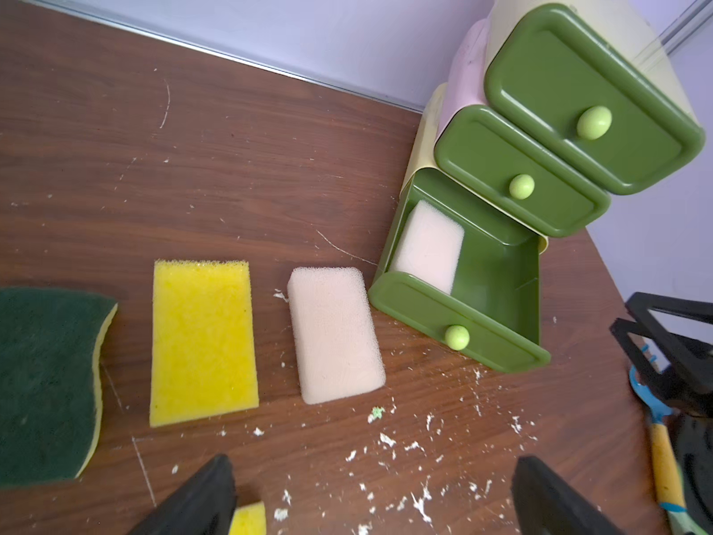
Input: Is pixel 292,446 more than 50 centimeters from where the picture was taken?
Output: no
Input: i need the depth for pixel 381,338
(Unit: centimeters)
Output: 30.9
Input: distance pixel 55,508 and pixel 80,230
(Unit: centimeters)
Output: 18.5
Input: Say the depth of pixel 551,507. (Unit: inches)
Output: 2.6
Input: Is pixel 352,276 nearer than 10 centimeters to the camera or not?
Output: no
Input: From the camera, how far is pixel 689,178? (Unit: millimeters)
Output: 488
